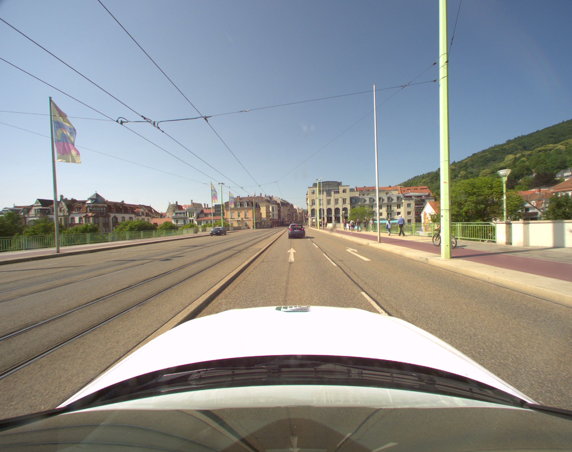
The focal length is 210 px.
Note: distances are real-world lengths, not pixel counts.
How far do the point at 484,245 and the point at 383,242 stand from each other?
4.81 metres

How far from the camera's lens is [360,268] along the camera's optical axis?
7120mm

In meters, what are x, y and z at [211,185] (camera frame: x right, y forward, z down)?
(-15.05, 40.96, -7.31)

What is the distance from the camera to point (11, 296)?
187 inches

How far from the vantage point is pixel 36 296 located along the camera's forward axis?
4.55 meters

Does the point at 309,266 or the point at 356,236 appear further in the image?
the point at 356,236

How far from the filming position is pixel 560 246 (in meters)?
8.57

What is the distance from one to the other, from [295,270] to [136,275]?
475 centimetres

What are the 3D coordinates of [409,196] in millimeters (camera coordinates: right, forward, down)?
(42906, 76676, -10145)

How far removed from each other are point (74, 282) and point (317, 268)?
6.91 meters

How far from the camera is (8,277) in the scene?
7366 mm

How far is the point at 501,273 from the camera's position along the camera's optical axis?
206 inches

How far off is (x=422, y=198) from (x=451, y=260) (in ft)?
259

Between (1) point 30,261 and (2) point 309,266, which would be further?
(1) point 30,261

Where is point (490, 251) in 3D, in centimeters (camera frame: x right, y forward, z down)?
(773, 825, 103)

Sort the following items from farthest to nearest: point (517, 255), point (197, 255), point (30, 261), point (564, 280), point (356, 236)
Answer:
point (356, 236), point (30, 261), point (197, 255), point (517, 255), point (564, 280)

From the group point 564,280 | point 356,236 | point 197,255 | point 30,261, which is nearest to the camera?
point 564,280

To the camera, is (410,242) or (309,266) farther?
(410,242)

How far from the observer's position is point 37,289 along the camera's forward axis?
17.3 ft

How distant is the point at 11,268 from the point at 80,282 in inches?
297

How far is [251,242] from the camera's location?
17.6 metres

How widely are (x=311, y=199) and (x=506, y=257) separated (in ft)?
238

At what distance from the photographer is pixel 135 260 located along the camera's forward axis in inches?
378
